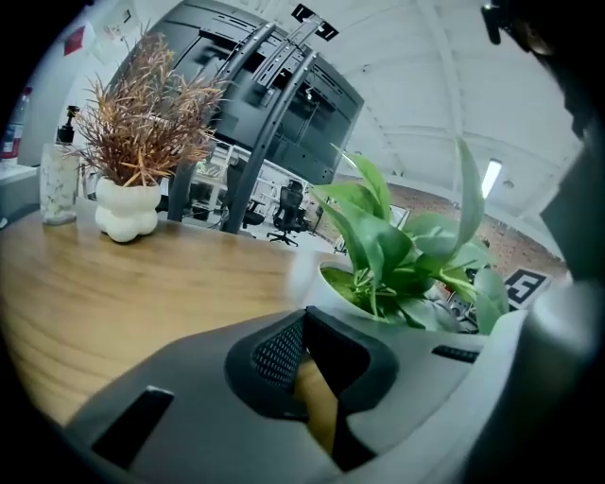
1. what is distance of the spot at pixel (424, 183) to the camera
260.9 cm.
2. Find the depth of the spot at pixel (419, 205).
261.7 cm.
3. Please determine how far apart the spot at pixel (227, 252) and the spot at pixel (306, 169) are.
53.9 cm.
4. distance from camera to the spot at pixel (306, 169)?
62.1 cm.
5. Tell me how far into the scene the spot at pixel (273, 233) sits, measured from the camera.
260.5 cm.
